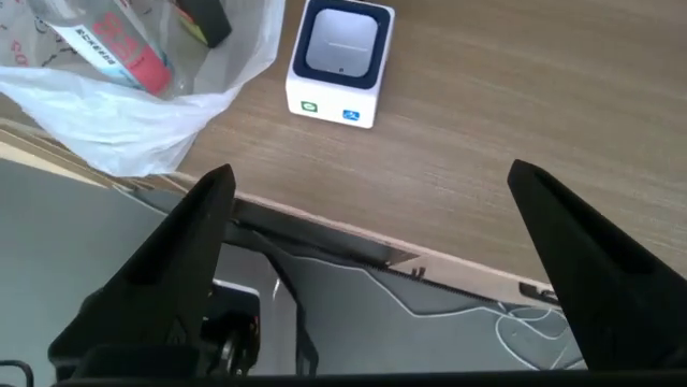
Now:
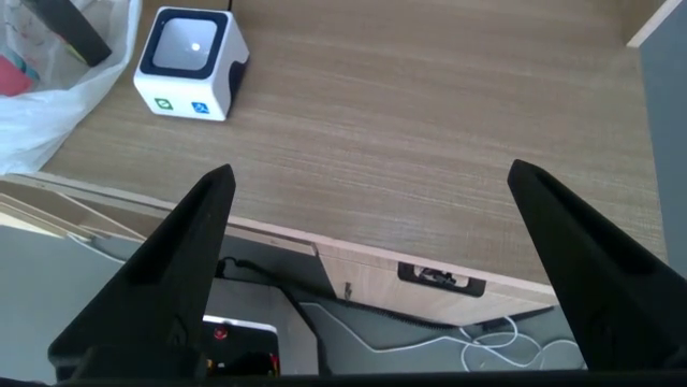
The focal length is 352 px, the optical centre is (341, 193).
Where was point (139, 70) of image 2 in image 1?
[292, 71]
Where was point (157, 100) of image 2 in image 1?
[303, 103]
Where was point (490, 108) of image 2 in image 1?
[643, 133]
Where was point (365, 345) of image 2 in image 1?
[406, 310]
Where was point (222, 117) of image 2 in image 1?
[370, 125]
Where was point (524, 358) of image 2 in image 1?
[553, 332]
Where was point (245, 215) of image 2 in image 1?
[396, 236]
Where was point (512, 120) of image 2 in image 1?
[666, 150]
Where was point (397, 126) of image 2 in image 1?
[548, 147]
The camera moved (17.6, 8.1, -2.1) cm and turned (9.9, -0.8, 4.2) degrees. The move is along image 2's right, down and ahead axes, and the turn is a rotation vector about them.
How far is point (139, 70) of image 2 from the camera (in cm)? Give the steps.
Same point in image 1: (292, 71)
Lens distortion: small
With the camera's turn undone = (292, 71) rotated by (-9.9, 0.8, -4.2) degrees = (293, 140)
Parallax in x = 293 - 139 = 154 px
Pixels from centre = 293 - 341 = -48 px
Depth = (focal length × move right - pixels from centre × move ahead) / parallax = (352 × 17.6 - (-48) × (-2.1)) / 154 = (6195.2 - 100.8) / 154 = 6094.4 / 154 = 39.6 cm
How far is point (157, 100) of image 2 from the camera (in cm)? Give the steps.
Same point in image 1: (303, 103)
Lens distortion: small
With the camera's turn undone = (303, 103) rotated by (-9.9, 0.8, -4.2) degrees = (305, 168)
Parallax in x = 305 - 157 = 148 px
Pixels from centre = 305 - 341 = -36 px
Depth = (focal length × move right - pixels from centre × move ahead) / parallax = (352 × 17.6 - (-36) × (-2.1)) / 148 = (6195.2 - 75.6) / 148 = 6119.6 / 148 = 41.3 cm
